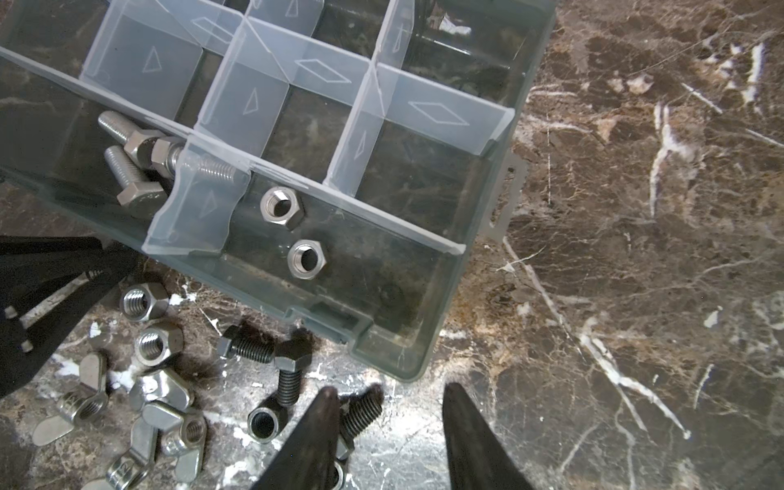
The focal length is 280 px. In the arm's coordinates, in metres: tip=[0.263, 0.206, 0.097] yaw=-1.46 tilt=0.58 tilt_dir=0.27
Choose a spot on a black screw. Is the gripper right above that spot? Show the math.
Black screw: pixel (238, 344)
Where the gripper would land: (402, 339)
Offset right in the picture ≈ -0.104 m
Offset up in the picture ≈ -0.002 m
Picture right, in the arm's axes = (cos(yaw), sin(yaw)) = (cos(-1.46), sin(-1.46)) = (0.111, -0.994)
Picture up, in the arm's axes = (-sin(yaw), cos(yaw)) = (0.994, 0.111)
Move = offset right · picture right + offset up · picture up = -0.104 · (0.111, -0.994) + (-0.002) · (0.994, 0.111) = (-0.014, 0.103) m
Target = tip + move = (0.263, 0.206) + (-0.014, 0.103) = (0.249, 0.309) m
Length of the move = √((-0.014)² + 0.103²) = 0.104 m
Lined up (within 0.02 m)? 0.104 ≥ 0.02, so no
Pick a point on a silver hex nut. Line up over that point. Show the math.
Silver hex nut: pixel (140, 143)
Where the gripper would land: (402, 339)
Offset right in the picture ≈ -0.166 m
Offset up in the picture ≈ 0.117 m
Picture right, in the arm's axes = (cos(yaw), sin(yaw)) = (cos(-1.46), sin(-1.46)) = (0.111, -0.994)
Picture up, in the arm's axes = (-sin(yaw), cos(yaw)) = (0.994, 0.111)
Move = offset right · picture right + offset up · picture up = -0.166 · (0.111, -0.994) + 0.117 · (0.994, 0.111) = (0.098, 0.178) m
Target = tip + move = (0.263, 0.206) + (0.098, 0.178) = (0.361, 0.384) m
Length of the move = √(0.098² + 0.178²) = 0.203 m
Already lined up (within 0.02 m)? 0.203 ≥ 0.02, so no
